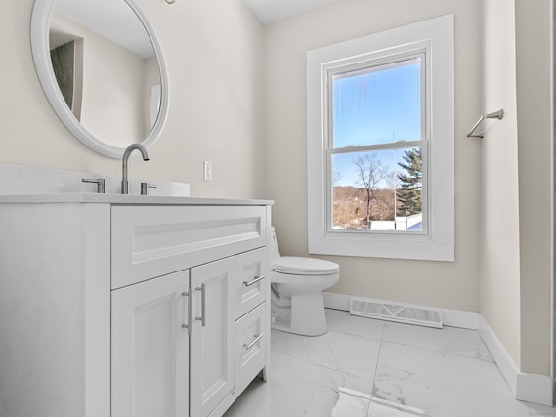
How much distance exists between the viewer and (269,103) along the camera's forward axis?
2.65m

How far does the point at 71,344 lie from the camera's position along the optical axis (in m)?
0.64

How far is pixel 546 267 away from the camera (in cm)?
130

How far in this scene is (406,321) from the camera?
7.05ft

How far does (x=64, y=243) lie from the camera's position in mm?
638

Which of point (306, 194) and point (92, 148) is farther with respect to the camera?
point (306, 194)

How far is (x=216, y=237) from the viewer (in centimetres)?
106

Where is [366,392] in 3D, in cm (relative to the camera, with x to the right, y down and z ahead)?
(38, 79, 137)

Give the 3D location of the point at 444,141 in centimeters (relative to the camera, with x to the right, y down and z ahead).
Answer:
(108, -44, 211)

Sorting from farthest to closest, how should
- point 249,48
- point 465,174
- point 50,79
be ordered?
point 249,48, point 465,174, point 50,79

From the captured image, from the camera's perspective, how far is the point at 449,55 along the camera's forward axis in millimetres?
2077

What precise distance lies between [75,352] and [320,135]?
2.13m

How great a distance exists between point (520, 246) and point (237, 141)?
1717mm

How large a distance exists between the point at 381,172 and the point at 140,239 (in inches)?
77.2

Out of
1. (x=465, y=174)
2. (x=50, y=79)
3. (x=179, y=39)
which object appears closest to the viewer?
(x=50, y=79)

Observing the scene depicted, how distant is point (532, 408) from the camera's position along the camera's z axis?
1.28 meters

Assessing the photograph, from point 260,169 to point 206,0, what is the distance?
1.20 m

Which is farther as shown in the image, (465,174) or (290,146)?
(290,146)

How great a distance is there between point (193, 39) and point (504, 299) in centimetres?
213

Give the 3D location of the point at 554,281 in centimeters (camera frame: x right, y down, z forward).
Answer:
(108, 29, 128)

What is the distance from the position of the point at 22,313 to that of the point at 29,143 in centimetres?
63

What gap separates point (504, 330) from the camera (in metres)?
1.55

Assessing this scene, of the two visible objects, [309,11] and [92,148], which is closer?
[92,148]
